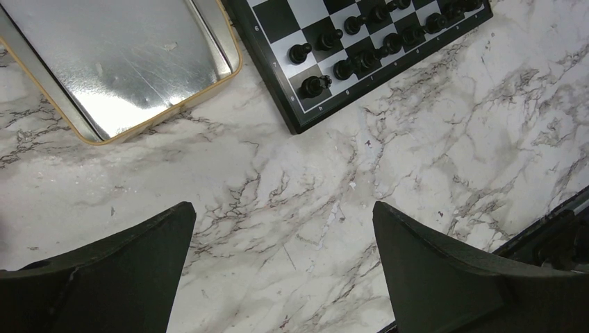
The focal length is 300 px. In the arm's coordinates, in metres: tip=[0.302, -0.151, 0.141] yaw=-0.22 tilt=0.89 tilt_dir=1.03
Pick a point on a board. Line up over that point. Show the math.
Board: pixel (278, 24)
Spot straight below the gripper: (235, 186)
Gap right in the image: about 0.033 m
Gap up in the image: about 0.137 m
Image right, in the arm's axes = (cos(yaw), sin(yaw)) = (cos(-0.22), sin(-0.22)) = (0.976, -0.218)
Image up, in the arm's axes = (-sin(yaw), cos(yaw)) = (0.218, 0.976)
Move = gap right * image right + gap up * image up = 0.033 * (0.976, -0.218) + 0.137 * (0.218, 0.976) = (0.062, 0.127) m
Goal = tip + move = (0.302, -0.151) + (0.062, 0.127) = (0.364, -0.024) m
Distance to move = sqrt(0.062^2 + 0.127^2) = 0.141 m
Lined up before the move (within 0.02 m)? 0.141 >= 0.02, so no
